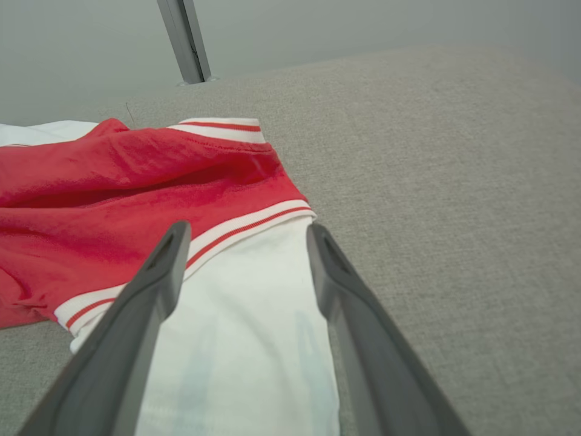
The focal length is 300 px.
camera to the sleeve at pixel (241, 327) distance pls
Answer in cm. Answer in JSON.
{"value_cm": 14.8}
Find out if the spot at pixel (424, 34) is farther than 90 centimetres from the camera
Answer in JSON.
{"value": false}
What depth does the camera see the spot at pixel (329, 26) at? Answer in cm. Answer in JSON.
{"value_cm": 57.5}
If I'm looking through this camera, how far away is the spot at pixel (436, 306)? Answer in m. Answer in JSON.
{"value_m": 0.158}
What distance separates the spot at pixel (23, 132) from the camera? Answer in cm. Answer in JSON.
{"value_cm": 26.1}
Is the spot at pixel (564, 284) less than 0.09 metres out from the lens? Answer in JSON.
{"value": false}
